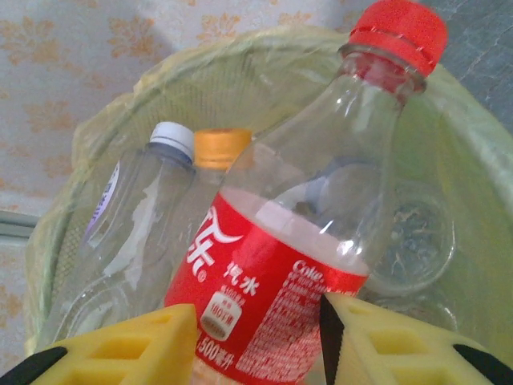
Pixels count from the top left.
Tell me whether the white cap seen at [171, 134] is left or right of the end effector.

Easy: left.

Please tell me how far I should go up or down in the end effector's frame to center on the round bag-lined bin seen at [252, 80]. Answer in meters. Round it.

The gripper should go 0.05 meters up.

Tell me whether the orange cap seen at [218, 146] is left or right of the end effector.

Easy: left.

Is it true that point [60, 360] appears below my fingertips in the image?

Yes.

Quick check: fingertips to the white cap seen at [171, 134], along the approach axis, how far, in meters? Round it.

0.12 meters along the approach axis.

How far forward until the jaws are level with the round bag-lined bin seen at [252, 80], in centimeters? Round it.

The round bag-lined bin seen at [252, 80]: 13 centimeters.

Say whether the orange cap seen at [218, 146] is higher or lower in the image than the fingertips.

The orange cap seen at [218, 146] is higher in the image.

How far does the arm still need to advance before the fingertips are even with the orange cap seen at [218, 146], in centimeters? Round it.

Looks like 8 centimeters.

